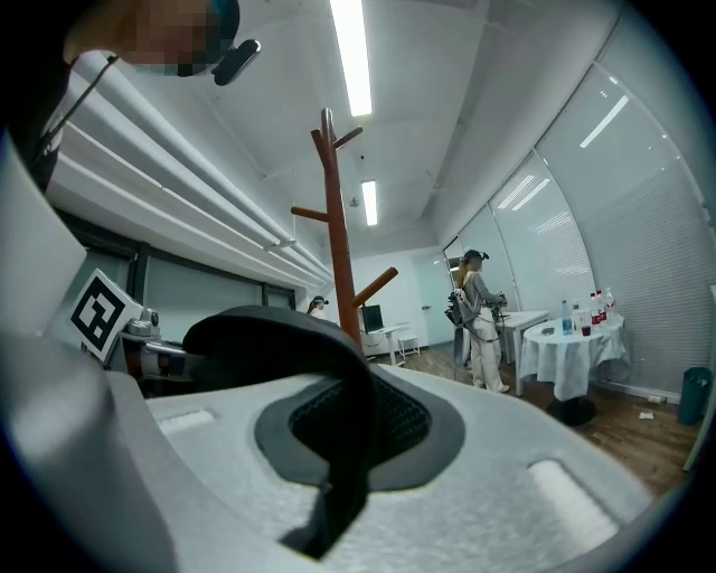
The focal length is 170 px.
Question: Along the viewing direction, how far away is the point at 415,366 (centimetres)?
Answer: 302.4 centimetres, roughly.

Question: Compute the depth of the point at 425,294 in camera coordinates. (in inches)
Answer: Its depth is about 162.0 inches.

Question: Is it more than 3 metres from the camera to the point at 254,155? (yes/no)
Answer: no

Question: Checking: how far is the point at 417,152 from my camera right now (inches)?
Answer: It's about 94.3 inches away.

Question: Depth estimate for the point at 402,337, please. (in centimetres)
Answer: About 399.4 centimetres.

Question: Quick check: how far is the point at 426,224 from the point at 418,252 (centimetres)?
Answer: About 91.9 centimetres apart.

